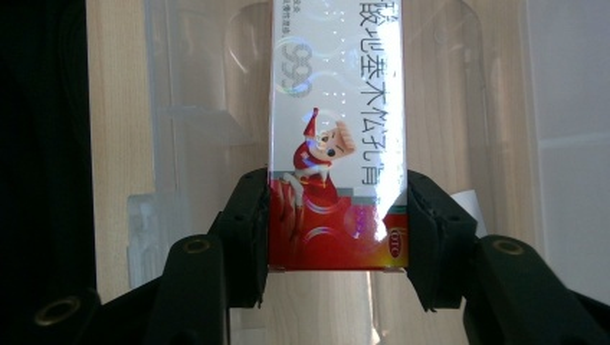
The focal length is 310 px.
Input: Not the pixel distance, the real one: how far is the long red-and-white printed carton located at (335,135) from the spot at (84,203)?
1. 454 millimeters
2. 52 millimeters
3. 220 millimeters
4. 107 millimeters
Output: 3
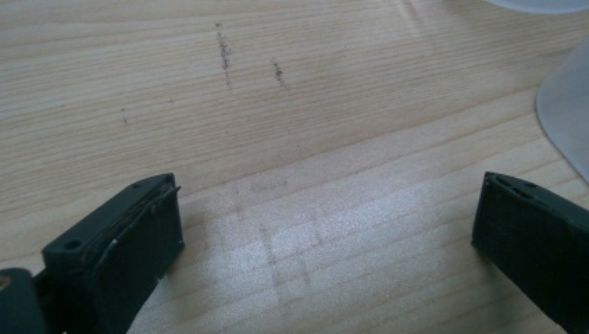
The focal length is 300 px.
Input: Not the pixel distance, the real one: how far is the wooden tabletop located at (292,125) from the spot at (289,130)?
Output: 2 millimeters
